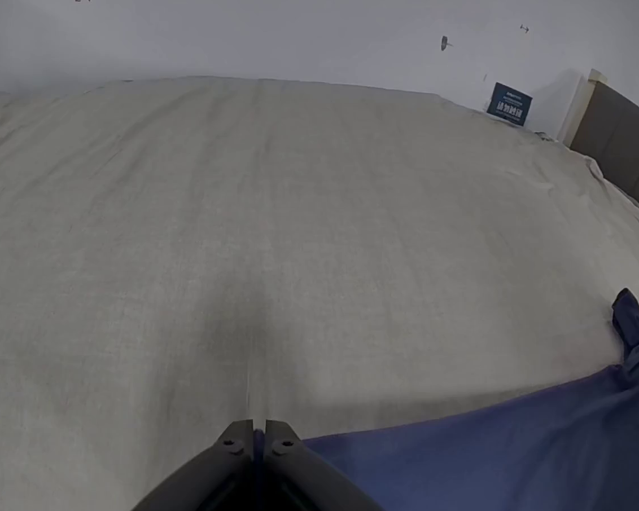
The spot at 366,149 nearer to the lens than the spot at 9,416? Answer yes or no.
no
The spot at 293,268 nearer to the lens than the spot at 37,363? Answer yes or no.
no
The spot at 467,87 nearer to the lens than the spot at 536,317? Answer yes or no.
no
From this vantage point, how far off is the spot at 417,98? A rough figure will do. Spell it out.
seventy-eight centimetres
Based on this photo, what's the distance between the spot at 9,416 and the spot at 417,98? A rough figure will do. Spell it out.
ninety-six centimetres
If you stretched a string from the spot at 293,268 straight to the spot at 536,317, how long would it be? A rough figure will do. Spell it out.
twenty-five centimetres
